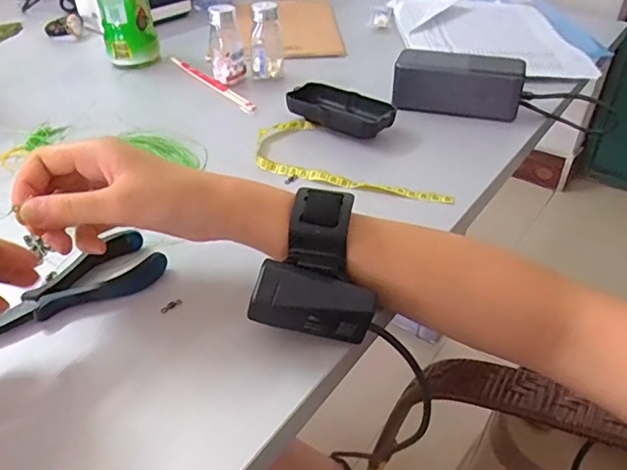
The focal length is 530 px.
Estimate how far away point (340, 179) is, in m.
0.473
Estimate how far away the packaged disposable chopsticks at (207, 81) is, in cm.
60.9
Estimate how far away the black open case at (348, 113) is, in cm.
52.7
